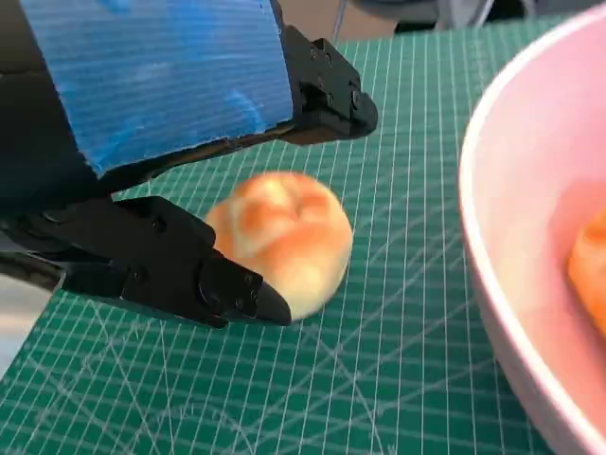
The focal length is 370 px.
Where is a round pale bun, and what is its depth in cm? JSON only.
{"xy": [278, 241], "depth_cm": 16.4}
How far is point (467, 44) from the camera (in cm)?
28.6
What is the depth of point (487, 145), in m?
0.114
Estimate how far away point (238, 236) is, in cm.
16.7
